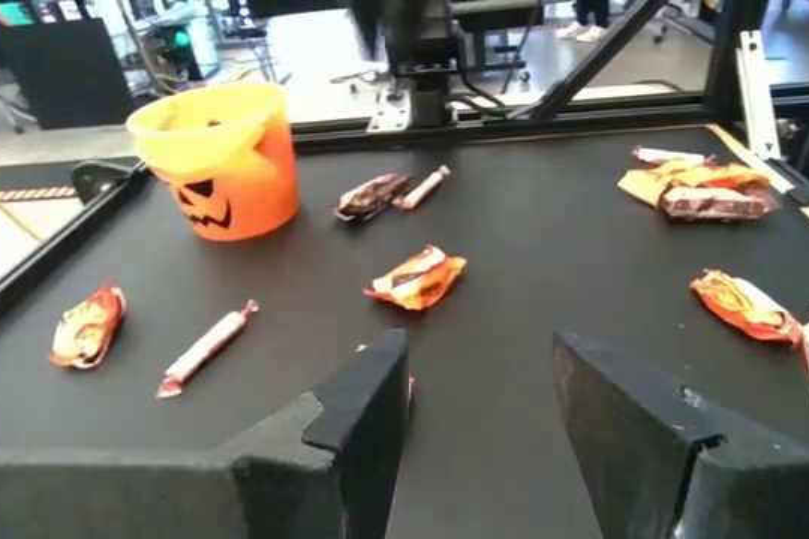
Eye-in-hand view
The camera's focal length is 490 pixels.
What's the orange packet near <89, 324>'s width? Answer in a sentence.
The span of the orange packet near <89, 324> from edge to edge is 0.041 m.

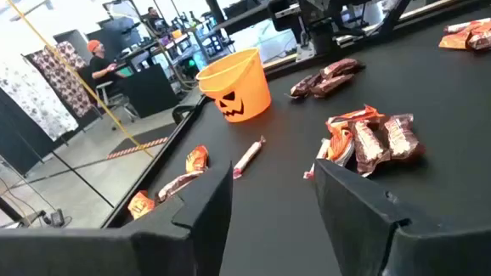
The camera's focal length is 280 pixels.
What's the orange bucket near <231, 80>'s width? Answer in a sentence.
The span of the orange bucket near <231, 80> from edge to edge is 0.120 m.

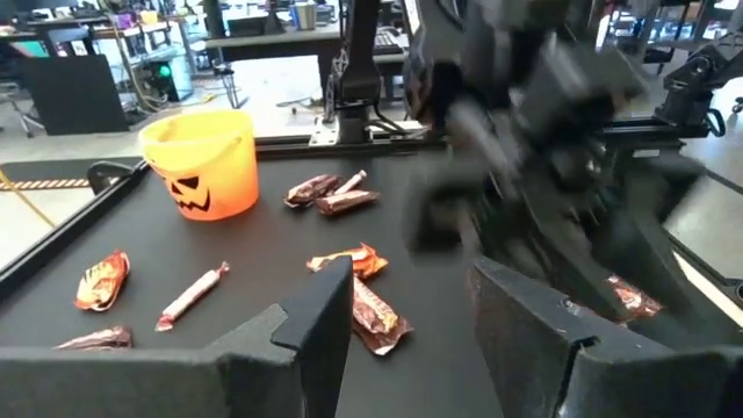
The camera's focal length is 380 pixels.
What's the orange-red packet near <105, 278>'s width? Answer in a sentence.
The span of the orange-red packet near <105, 278> from edge to edge is 0.042 m.

